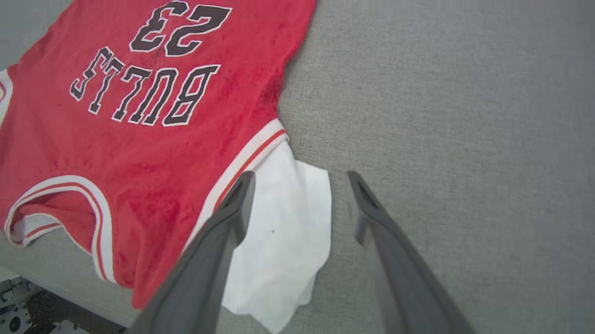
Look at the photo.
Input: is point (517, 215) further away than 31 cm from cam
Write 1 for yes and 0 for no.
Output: 0
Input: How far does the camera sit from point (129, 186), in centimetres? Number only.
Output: 18.6
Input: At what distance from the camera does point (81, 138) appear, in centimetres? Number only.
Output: 20.8
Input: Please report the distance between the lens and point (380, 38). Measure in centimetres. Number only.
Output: 21.9
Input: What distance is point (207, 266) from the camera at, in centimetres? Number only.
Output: 6.5
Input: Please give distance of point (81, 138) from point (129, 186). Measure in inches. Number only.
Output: 3.2
